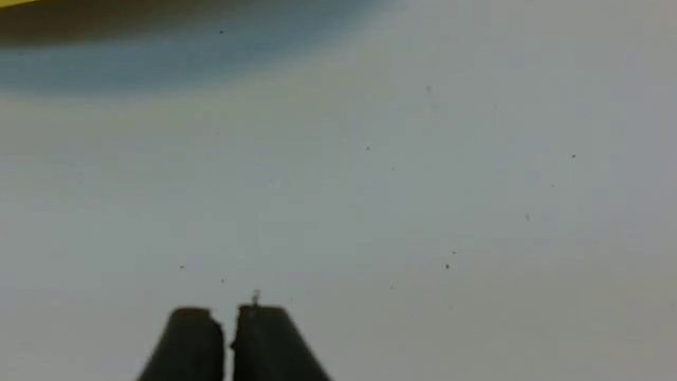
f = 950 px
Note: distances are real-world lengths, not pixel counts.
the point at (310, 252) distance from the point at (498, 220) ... 5.9 centimetres
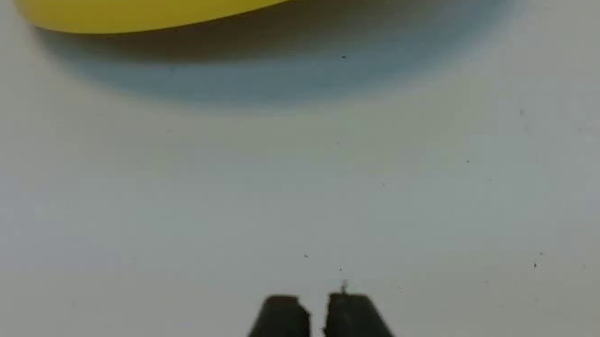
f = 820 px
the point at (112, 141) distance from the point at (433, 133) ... 13.3 centimetres
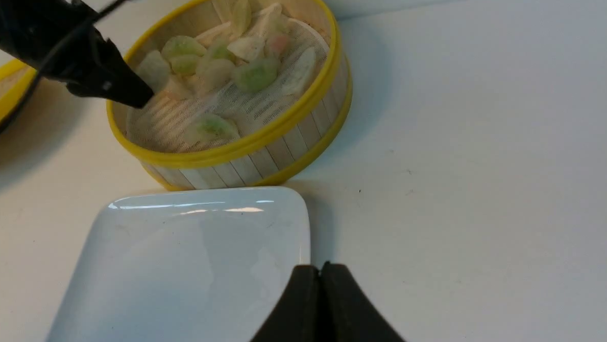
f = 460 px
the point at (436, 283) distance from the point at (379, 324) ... 28.8 centimetres
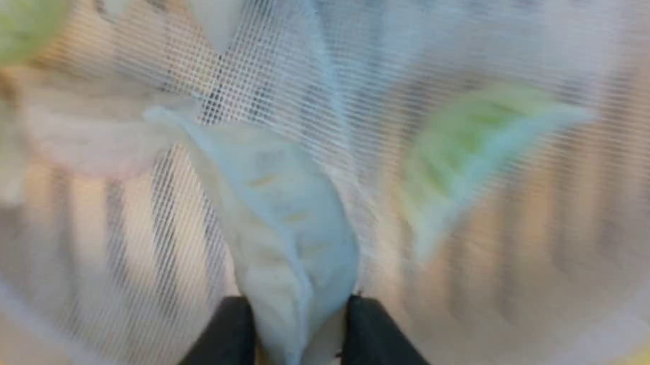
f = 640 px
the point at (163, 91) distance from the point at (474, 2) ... 8.0 centimetres
